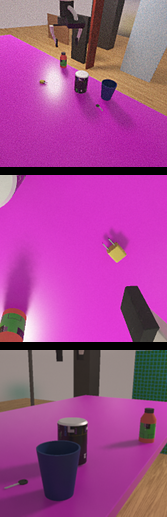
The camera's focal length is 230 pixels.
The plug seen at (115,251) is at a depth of 389 mm.
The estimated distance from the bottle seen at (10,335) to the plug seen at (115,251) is 234 mm.
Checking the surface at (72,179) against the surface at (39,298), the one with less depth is the surface at (72,179).
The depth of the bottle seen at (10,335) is 387 mm.
